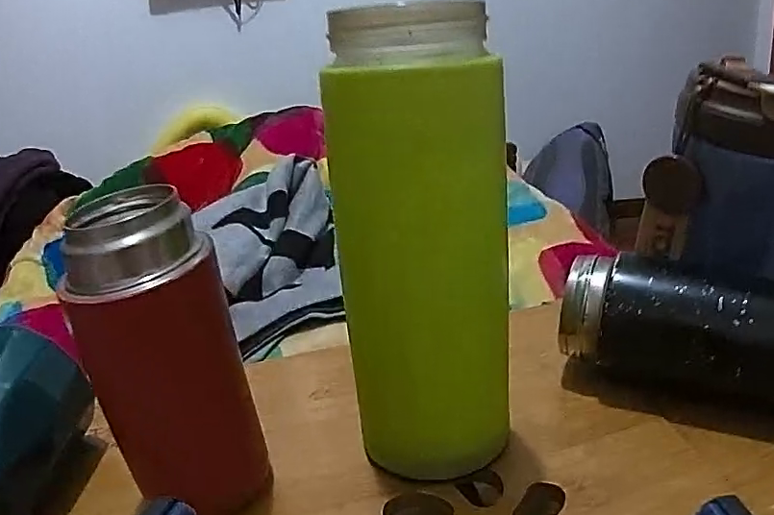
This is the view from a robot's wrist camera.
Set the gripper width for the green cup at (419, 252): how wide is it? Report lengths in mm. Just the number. 60
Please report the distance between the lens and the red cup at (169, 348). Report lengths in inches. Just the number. 7.1
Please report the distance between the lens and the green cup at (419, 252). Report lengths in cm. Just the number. 19.2
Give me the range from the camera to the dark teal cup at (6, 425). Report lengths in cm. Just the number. 19.4
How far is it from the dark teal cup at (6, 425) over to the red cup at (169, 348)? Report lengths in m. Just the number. 0.100
